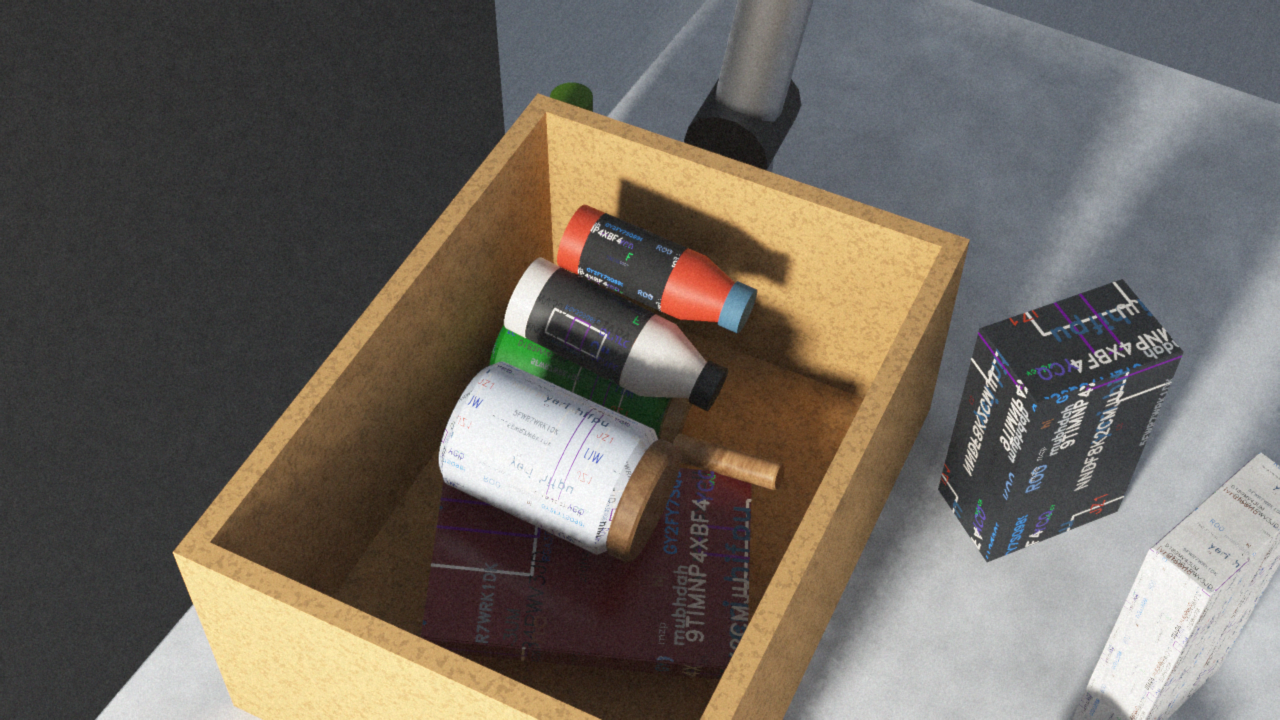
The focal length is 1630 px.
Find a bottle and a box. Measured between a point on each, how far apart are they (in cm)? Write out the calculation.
Bottle: pixel (652, 270), depth ≈ 100.5 cm
Box: pixel (1055, 417), depth ≈ 93.8 cm
Gap in the image plane ≈ 24.8 cm
Depth gap = 100.5 - 93.8 = 6.7 cm
Total distance = sqrt(gap in the image plane^2 + depth gap^2) = sqrt(24.8^2 + 6.7^2) = 25.7 cm
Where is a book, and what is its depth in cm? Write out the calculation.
Location: (592, 596)
Opposite edges: (434, 547), (748, 578)
Apparent size = sqrt((748 - 434)^2 + (578 - 547)^2) = 316 px
True size ≈ 18.8 cm
Depth = focal length * true size / apparent size = 1630 * 18.8 / 316 = 97.0 cm
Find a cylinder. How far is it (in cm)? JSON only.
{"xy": [730, 462], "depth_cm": 100.2}
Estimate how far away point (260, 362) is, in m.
1.593
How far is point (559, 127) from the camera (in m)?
1.070
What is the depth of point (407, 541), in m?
1.050
